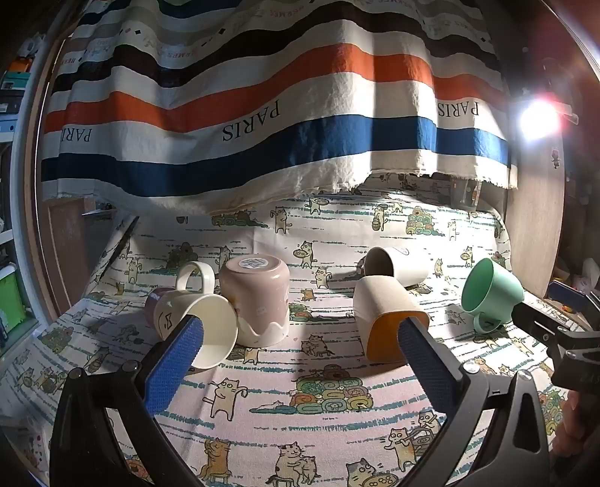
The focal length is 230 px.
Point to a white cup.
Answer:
[398, 264]

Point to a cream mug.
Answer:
(207, 326)

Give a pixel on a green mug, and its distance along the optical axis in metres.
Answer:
(491, 290), 0.228 metres

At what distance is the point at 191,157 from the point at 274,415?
403 mm

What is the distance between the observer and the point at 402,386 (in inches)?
7.23

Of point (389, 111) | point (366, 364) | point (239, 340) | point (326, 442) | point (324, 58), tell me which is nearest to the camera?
point (326, 442)

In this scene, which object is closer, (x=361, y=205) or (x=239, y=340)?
(x=239, y=340)

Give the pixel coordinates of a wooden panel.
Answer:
(536, 225)

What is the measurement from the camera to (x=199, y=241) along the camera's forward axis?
41.9 cm

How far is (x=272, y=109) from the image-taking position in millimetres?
323

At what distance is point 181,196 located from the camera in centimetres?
34.4

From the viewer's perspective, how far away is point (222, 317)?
0.232 m

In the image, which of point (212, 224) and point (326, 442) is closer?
point (326, 442)

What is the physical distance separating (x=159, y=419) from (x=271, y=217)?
0.372 meters

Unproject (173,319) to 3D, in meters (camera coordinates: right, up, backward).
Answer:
(-0.118, -0.065, -0.186)

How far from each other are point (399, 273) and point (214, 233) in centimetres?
34.2

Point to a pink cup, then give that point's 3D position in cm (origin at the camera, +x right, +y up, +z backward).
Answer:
(257, 300), at (-4.3, -5.2, -23.2)

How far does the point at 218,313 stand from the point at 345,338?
0.156 meters

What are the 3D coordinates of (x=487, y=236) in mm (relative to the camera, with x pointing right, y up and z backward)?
(494, 36, -455)

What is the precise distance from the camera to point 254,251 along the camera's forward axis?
0.430 meters

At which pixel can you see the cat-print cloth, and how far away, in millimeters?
[300, 420], 155 millimeters

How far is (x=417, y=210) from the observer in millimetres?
437

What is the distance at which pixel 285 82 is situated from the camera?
1.002ft
